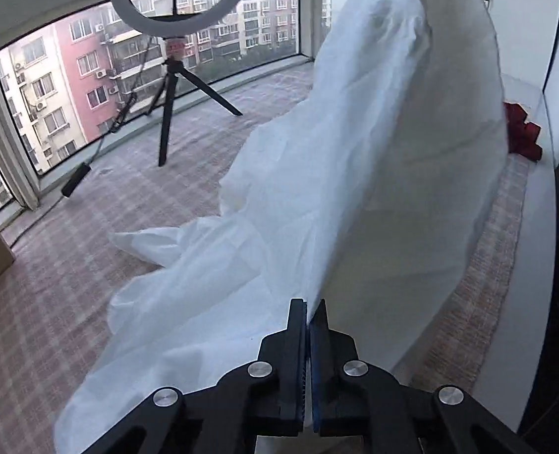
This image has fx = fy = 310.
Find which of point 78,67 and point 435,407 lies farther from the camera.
Point 78,67.
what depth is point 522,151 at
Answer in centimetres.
53.5 cm.
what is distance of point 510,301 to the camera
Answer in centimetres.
31.1 cm.
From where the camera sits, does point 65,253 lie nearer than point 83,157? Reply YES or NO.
YES.
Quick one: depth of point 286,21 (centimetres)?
83.7 cm.
